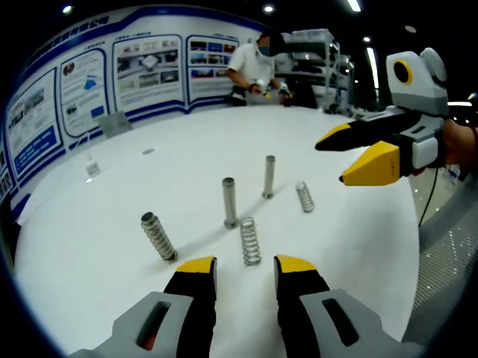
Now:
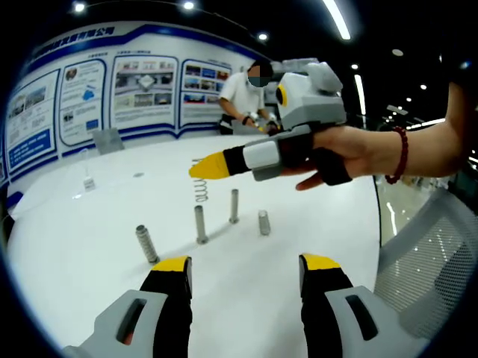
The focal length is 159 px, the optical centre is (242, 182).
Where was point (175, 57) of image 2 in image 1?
[177, 35]
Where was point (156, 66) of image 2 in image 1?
[158, 46]
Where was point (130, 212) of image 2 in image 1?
[139, 194]
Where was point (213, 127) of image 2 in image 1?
[225, 100]
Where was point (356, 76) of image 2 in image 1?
[368, 49]
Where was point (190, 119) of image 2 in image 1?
[199, 94]
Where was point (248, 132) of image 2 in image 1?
[261, 102]
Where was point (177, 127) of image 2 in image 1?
[187, 103]
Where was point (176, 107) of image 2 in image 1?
[184, 83]
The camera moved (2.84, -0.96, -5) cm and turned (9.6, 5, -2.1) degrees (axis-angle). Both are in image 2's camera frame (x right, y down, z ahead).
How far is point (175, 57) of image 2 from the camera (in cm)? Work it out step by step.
In image 1: (177, 35)
Lens distortion: too large to triangulate
Depth by eye ≈ 157.7 cm
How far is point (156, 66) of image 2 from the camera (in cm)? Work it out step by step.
In image 1: (158, 46)
Lens distortion: too large to triangulate
Depth by eye ≈ 146.5 cm
